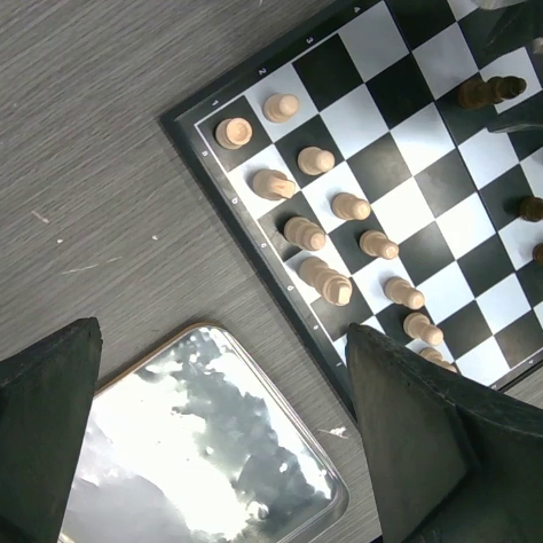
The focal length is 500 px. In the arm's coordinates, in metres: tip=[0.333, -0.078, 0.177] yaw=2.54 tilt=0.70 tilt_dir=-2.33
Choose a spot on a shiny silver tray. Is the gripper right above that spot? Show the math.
Shiny silver tray: pixel (204, 469)
Going straight down, the gripper lands at: (190, 251)
Gap right in the picture ≈ 0.008 m
Gap up in the picture ≈ -0.151 m
Picture right, in the arm's axes = (cos(yaw), sin(yaw)) = (cos(2.54), sin(2.54)) = (-0.824, 0.566)
Picture up, in the arm's axes = (-sin(yaw), cos(yaw)) = (-0.566, -0.824)
Move = gap right * picture right + gap up * picture up = 0.008 * (-0.824, 0.566) + (-0.151) * (-0.566, -0.824) = (0.079, 0.129) m
New position = tip + move = (0.333, -0.078) + (0.079, 0.129) = (0.412, 0.051) m
Length of the move = sqrt(0.079^2 + 0.129^2) = 0.151 m
Lined up (within 0.02 m)? 0.151 >= 0.02, so no
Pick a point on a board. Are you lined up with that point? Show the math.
Board: pixel (377, 61)
Going straight down, the gripper lands at: (190, 251)
Gap right in the picture ≈ 0.107 m
Gap up in the picture ≈ 0.111 m
Picture right, in the arm's axes = (cos(yaw), sin(yaw)) = (cos(2.54), sin(2.54)) = (-0.824, 0.566)
Picture up, in the arm's axes = (-sin(yaw), cos(yaw)) = (-0.566, -0.824)
Move = gap right * picture right + gap up * picture up = 0.107 * (-0.824, 0.566) + 0.111 * (-0.566, -0.824) = (-0.151, -0.031) m
New position = tip + move = (0.333, -0.078) + (-0.151, -0.031) = (0.182, -0.109) m
Length of the move = sqrt((-0.151)^2 + (-0.031)^2) = 0.154 m
Lined up (within 0.02 m)? 0.154 >= 0.02, so no
